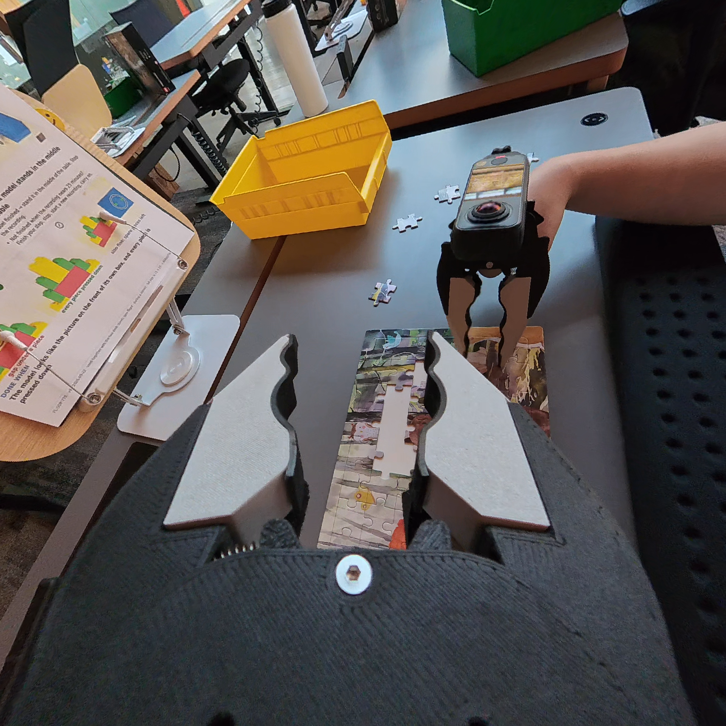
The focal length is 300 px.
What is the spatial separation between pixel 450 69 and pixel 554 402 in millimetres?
787

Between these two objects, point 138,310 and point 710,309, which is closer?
point 710,309

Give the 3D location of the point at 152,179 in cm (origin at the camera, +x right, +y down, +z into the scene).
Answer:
(-178.8, -155.4, 258.4)

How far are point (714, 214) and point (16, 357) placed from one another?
0.683 m

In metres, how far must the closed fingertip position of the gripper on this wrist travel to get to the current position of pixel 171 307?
0.438

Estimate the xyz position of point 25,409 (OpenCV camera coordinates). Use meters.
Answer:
(-0.325, 0.045, 0.293)

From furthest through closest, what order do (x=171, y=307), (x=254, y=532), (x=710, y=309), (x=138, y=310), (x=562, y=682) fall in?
(x=171, y=307)
(x=138, y=310)
(x=710, y=309)
(x=254, y=532)
(x=562, y=682)

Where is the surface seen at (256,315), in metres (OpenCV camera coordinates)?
(-0.182, -0.080, 0.520)

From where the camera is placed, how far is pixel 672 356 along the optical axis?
274 millimetres

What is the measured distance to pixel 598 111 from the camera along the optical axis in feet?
1.611

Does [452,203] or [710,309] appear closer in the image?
[710,309]

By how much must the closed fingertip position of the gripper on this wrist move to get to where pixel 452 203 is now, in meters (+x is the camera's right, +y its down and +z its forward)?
(0.147, -0.245, 0.343)

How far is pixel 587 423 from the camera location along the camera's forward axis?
0.948ft

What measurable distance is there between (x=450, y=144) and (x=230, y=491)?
2.304 ft

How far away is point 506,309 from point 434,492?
0.880ft

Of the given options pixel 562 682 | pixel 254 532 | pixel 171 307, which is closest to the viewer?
pixel 562 682

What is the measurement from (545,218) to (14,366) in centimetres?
52.3

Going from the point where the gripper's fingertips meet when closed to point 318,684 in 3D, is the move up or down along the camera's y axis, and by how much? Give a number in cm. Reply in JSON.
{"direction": "down", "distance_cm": 5.6}

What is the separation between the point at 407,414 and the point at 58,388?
0.365m

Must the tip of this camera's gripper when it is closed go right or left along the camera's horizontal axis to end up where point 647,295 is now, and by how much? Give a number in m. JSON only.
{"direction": "right", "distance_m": 0.289}

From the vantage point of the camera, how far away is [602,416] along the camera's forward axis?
0.288 metres

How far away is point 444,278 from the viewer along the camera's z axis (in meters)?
0.303

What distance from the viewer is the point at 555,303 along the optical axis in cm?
35.7

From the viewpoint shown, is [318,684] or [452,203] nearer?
[318,684]

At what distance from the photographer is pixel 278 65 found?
12.431 ft

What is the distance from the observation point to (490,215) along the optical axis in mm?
196

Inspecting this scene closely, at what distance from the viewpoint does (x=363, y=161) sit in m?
0.627
